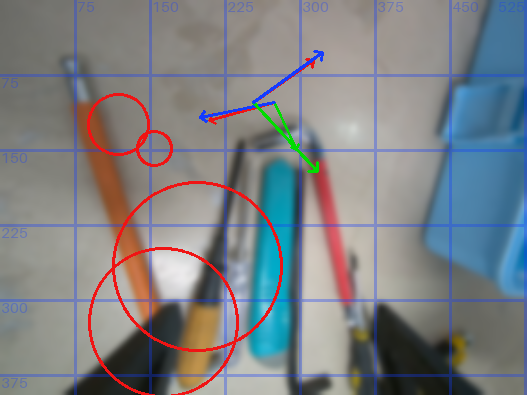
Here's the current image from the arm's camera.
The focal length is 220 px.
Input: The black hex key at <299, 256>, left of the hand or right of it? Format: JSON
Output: {"answer": "right"}
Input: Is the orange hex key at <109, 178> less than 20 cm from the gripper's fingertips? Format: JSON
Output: {"answer": true}
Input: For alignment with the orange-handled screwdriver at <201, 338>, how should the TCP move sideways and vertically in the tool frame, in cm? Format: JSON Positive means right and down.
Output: {"right_cm": -4.8, "down_cm": 6.0}
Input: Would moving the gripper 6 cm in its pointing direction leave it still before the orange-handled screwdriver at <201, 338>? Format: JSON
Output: {"answer": false}
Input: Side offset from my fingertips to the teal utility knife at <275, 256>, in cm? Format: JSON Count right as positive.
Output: {"right_cm": 0.1}
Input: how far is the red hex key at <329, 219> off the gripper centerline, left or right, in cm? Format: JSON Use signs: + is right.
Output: {"right_cm": 4.6}
